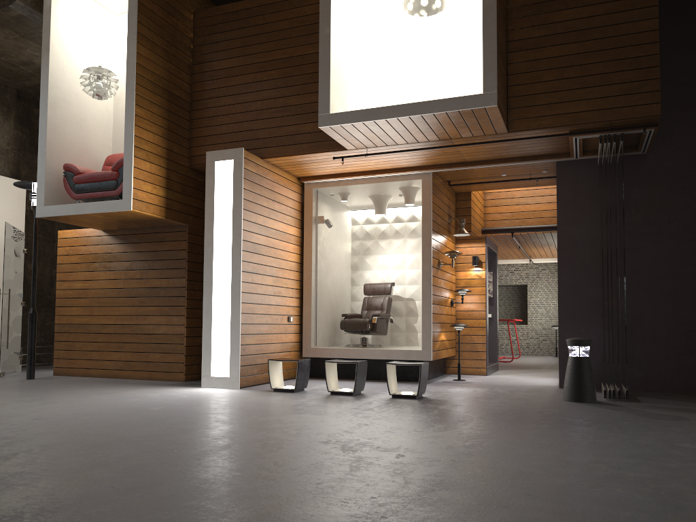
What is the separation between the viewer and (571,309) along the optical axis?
7.96 meters

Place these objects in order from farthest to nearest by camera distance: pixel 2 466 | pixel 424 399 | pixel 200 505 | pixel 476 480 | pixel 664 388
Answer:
pixel 664 388, pixel 424 399, pixel 2 466, pixel 476 480, pixel 200 505

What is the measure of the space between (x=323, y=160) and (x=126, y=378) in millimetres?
4280

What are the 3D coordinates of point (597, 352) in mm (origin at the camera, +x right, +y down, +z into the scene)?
(3246, 797, 7824)

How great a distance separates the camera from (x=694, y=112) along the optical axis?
7.57 metres

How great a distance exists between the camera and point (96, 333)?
9112 millimetres

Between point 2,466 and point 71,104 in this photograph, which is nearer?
point 2,466

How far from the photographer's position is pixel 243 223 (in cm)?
772

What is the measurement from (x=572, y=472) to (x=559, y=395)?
3.92 metres

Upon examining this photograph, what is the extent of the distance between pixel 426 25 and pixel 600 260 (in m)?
3.95

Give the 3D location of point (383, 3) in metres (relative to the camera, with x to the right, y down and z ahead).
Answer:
(0.50, -4.07, 8.52)

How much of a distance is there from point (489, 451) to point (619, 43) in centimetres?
508

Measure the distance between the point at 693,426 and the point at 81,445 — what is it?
4.71m

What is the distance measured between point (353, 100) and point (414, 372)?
3.86 m

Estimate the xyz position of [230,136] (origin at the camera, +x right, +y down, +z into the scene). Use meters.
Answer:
(-1.64, -2.15, 8.40)

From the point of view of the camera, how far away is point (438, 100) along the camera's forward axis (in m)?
6.37

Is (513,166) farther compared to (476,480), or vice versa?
(513,166)

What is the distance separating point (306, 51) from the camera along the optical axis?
8.04m

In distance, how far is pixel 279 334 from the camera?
8.59 metres

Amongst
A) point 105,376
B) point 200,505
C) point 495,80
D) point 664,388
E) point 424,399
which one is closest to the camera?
point 200,505

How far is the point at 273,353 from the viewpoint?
8461 millimetres

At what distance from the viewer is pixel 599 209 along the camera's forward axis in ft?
25.2

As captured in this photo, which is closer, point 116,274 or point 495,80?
point 495,80
